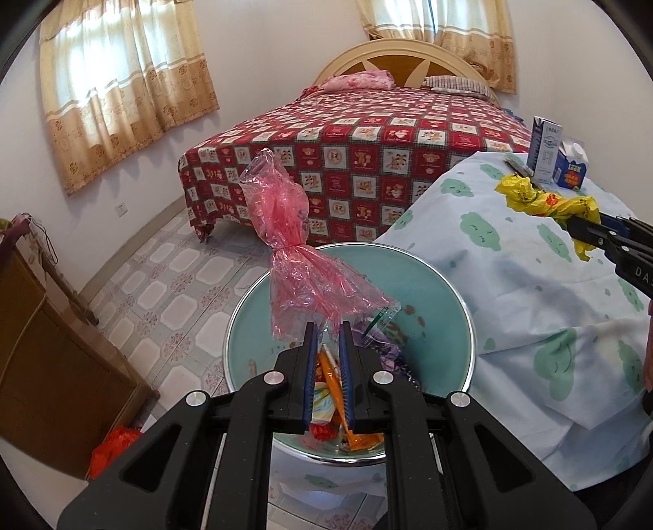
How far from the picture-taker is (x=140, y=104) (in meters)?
1.159

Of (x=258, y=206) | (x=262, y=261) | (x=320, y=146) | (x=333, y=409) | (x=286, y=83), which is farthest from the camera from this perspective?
(x=286, y=83)

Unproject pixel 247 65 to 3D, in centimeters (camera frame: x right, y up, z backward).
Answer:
(-85.7, 218.5, -195.2)

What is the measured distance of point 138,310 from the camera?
3.601ft

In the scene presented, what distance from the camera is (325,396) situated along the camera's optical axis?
0.978 ft

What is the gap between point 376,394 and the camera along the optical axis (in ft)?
0.229

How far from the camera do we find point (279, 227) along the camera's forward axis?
127 mm

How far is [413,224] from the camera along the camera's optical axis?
0.364m

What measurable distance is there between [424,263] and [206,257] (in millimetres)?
1345

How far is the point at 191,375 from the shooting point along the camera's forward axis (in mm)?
810

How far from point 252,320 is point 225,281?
1.012 metres

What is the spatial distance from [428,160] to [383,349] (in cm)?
55.5

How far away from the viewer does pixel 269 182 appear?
0.133 metres

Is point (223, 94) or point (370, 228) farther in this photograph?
point (223, 94)

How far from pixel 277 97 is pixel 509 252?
10.466ft

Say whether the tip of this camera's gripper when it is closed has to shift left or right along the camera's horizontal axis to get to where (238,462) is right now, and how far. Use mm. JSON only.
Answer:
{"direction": "left", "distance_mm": 19}

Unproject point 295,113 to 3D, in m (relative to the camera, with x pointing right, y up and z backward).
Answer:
(-0.167, 0.811, -1.134)

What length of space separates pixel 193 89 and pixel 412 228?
2.288 metres

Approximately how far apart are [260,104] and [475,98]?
2.221 meters

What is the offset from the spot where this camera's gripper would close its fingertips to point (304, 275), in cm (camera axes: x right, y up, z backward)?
(-1.1, 3.1, 1.0)

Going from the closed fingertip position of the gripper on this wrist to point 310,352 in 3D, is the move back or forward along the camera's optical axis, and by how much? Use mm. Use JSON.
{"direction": "back", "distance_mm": 38}

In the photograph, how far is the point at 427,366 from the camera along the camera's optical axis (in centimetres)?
26.2

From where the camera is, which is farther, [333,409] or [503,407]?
[333,409]

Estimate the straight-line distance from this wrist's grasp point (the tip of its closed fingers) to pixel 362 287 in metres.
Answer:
0.031

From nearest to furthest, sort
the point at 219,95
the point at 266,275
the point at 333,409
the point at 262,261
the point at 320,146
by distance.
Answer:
the point at 266,275
the point at 333,409
the point at 320,146
the point at 262,261
the point at 219,95

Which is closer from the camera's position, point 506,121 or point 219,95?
point 506,121

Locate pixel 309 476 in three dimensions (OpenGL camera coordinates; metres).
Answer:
(-0.028, -0.328, -0.295)
